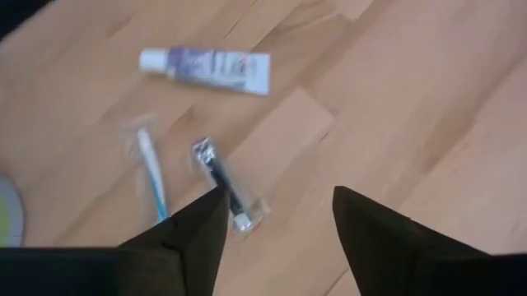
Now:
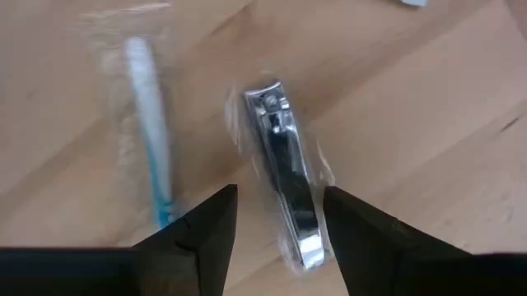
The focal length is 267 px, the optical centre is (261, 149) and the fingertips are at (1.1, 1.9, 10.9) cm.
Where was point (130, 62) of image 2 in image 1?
[140, 140]
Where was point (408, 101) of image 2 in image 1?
[271, 138]
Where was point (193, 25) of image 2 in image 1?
[167, 120]
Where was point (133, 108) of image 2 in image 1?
[142, 162]
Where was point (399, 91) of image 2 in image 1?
[266, 134]
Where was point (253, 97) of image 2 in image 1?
[197, 147]
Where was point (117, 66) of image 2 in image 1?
[132, 144]
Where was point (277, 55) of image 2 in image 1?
[206, 127]
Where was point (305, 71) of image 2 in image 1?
[220, 132]
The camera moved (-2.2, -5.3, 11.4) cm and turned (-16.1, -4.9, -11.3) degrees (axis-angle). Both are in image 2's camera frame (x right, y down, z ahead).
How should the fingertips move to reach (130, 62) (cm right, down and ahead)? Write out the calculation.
Same point in image 1: (140, 140)
Lens distortion: small
Corrected for the turn = (140, 140) rotated by (16.1, 4.9, 11.3) degrees = (172, 42)
Parallax in x = 172 - 130 = 42 px
Pixels from centre = 172 - 261 = -89 px
Depth = (focal length · move right - pixels from centre · move ahead) / parallax = (267 · (-2.2) - (-89) · 11.4) / 42 = (-587.4 - (-1014.6)) / 42 = 427.2 / 42 = 10.2 cm
Right of the camera = (x - centre x) · depth / focal length = (130 - 261) · 10.2 / 267 = -5.0 cm
Down from the camera = (y - centre y) · depth / focal length = (62 - 149) · 10.2 / 267 = -3.3 cm
From the fingertips = (right, down, depth) - fingertips = (-5.0, -3.3, 10.2) - (1.1, 1.9, 10.9) = (-6.1, -5.2, -0.7) cm
Would closing now pinch that exact spot? no
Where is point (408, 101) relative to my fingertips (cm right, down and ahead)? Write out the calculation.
Same point in image 1: (271, 138)
Lens distortion: small
Corrected for the turn = (271, 138) rotated by (16.1, 4.9, 11.3) degrees = (305, 65)
Parallax in x = 305 - 408 = -103 px
Pixels from centre = 305 - 261 = 44 px
Depth = (focal length · move right - pixels from centre · move ahead) / parallax = (267 · (-2.2) - 44 · 11.4) / (-103) = (-587.4 - 501.6) / (-103) = -1089 / (-103) = 10.6 cm
Right of the camera = (x - centre x) · depth / focal length = (408 - 261) · 10.6 / 267 = 5.8 cm
Down from the camera = (y - centre y) · depth / focal length = (101 - 149) · 10.6 / 267 = -1.9 cm
From the fingertips = (right, down, depth) - fingertips = (5.8, -1.9, 10.6) - (1.1, 1.9, 10.9) = (4.7, -3.8, -0.3) cm
Would closing now pinch that exact spot? no
